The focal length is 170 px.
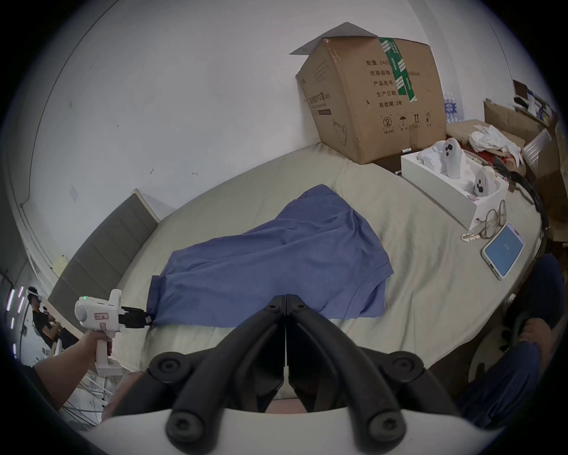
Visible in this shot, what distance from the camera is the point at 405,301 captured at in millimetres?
190

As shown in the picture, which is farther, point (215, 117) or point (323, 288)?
point (215, 117)

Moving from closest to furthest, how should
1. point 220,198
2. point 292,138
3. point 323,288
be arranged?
point 323,288, point 220,198, point 292,138

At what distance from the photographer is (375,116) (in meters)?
0.455

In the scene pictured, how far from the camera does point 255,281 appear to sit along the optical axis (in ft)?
1.047

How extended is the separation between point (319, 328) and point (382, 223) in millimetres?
324

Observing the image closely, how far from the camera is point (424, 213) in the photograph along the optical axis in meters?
0.285

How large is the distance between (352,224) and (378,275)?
121 mm

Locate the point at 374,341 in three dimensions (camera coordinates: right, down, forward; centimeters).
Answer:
(12.3, 15.3, 17.1)

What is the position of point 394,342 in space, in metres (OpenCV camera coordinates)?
(0.147, 0.152, 0.157)

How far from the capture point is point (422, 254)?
229mm

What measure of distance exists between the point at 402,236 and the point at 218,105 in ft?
3.909

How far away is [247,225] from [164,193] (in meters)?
1.109

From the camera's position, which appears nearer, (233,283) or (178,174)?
(233,283)

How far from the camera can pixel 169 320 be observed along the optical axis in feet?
0.999

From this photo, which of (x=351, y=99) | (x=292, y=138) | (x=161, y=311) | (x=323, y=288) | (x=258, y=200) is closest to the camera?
(x=323, y=288)

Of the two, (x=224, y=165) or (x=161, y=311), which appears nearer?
(x=161, y=311)

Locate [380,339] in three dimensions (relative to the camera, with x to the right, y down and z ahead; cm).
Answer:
(13.0, 15.1, 16.9)

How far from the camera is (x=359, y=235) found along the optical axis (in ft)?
0.961

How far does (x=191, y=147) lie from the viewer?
3.226 feet

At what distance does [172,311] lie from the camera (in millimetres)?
320

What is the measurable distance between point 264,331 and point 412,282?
0.254 meters

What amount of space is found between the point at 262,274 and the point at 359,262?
18.4 centimetres
